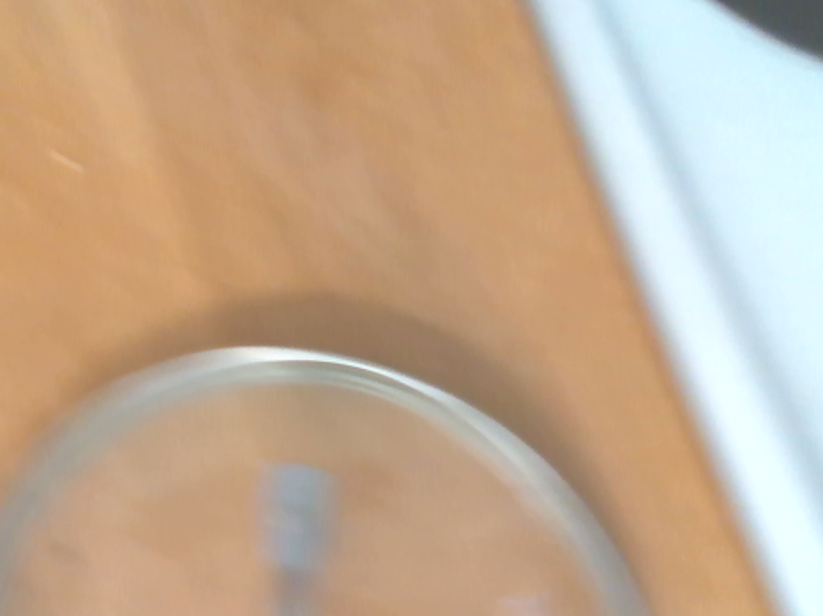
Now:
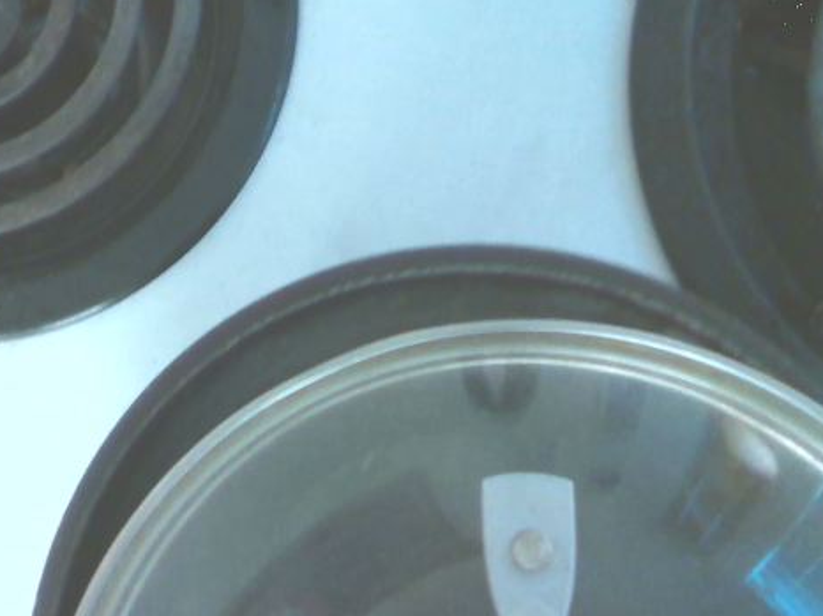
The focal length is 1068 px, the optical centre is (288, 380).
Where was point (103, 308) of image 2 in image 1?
out of view
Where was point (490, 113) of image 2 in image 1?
out of view
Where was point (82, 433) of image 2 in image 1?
out of view
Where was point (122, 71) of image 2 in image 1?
out of view
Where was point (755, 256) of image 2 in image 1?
out of view
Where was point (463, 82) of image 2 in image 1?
out of view
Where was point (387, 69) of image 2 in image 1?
out of view
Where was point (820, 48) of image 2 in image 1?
out of view
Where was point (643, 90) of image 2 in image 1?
out of view
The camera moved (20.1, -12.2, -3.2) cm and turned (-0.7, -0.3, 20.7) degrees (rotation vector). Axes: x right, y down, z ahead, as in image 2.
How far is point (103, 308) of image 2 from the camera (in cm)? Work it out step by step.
Same point in image 1: out of view, so can't triangulate
Depth by eye ≈ 30.0 cm
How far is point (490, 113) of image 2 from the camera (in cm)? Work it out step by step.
Same point in image 1: out of view, so can't triangulate
Depth by eye ≈ 29.6 cm
